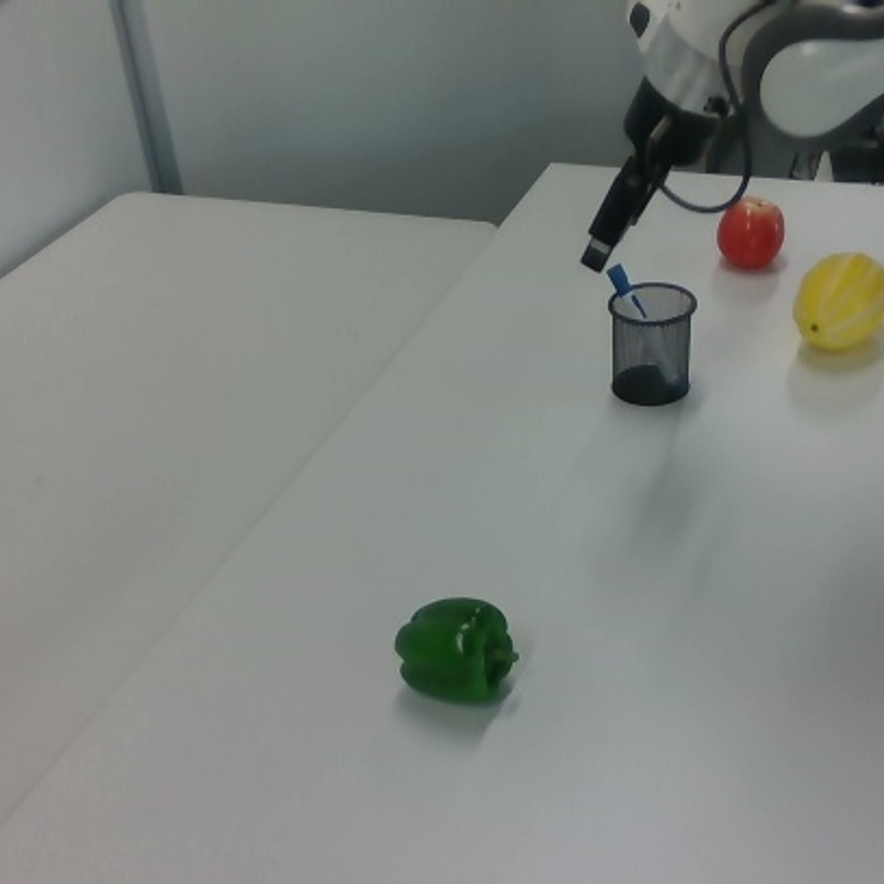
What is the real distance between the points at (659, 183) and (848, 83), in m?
0.245
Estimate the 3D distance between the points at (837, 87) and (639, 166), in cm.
22.8
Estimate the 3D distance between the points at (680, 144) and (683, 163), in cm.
2.1
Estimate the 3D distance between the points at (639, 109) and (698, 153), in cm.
6.1
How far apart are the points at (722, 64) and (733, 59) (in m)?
0.009
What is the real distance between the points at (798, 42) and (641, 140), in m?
0.205
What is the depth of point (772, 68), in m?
0.916
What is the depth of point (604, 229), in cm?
111.5
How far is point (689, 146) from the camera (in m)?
1.083
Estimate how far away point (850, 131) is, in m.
0.929
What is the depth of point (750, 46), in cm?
101.1
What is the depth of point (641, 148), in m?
1.093
